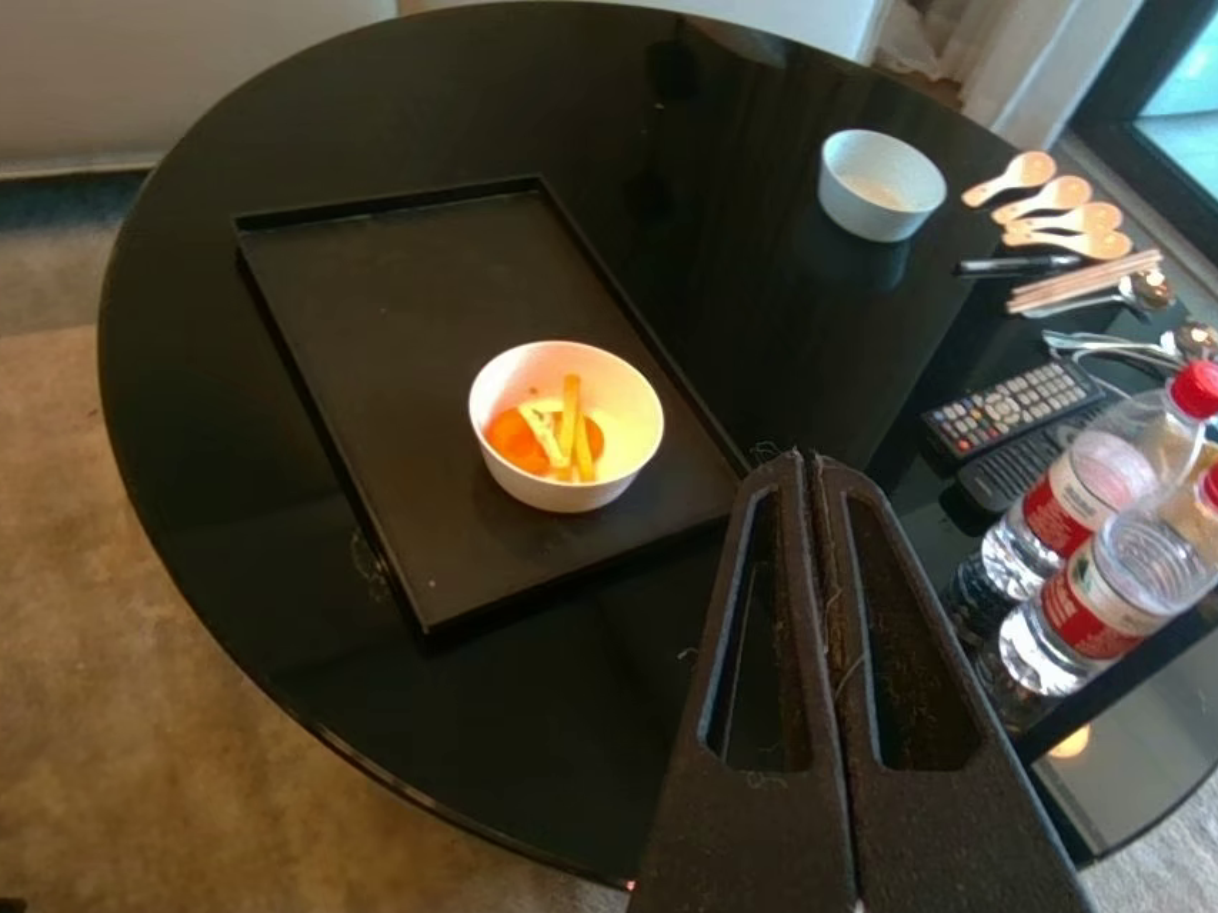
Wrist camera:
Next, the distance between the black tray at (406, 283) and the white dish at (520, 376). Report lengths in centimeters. Approx. 14.6 cm.
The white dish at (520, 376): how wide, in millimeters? Approx. 119 mm.
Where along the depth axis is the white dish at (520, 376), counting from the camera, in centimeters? Approx. 60.0 cm.
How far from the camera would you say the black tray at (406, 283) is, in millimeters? Approx. 669 mm.
